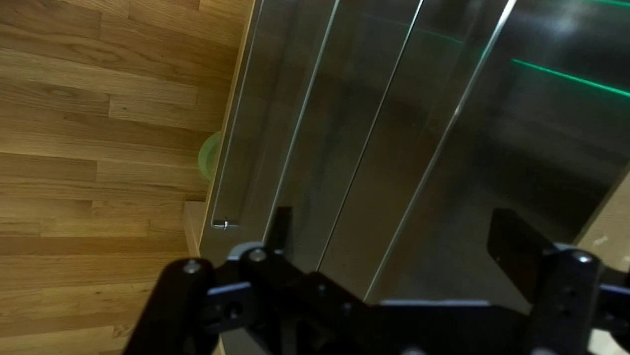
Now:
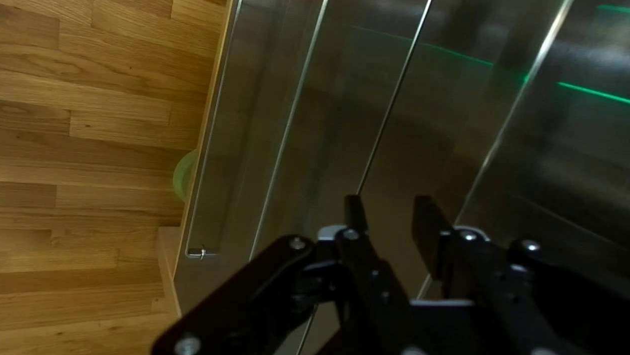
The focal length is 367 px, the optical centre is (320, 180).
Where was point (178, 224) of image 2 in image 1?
[202, 199]
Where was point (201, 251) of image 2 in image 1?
[224, 223]
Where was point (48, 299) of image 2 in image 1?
[89, 261]
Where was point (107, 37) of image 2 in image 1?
[142, 28]
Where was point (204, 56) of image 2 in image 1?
[227, 45]
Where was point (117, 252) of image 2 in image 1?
[148, 223]
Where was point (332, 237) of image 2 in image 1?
on the gripper
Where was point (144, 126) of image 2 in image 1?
[174, 109]
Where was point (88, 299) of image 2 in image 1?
[123, 264]
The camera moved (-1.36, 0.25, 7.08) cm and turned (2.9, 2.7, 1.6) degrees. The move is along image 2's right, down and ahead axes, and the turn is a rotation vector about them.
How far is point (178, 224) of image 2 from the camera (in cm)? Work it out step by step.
Match in image 1: (202, 199)
Lens distortion: small
Corrected for the turn = (202, 199) rotated by (-2.9, -2.7, -1.6) degrees = (183, 222)
Shift in x = 183 - 178 = 5 px, too small to triangulate
Depth ≈ 97.6 cm
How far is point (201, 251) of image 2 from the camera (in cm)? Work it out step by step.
Match in image 1: (224, 223)
Lens distortion: small
Corrected for the turn = (224, 223) rotated by (-2.9, -2.7, -1.6) degrees = (206, 246)
Shift in x = 206 - 201 = 5 px, too small to triangulate
Depth ≈ 60.5 cm
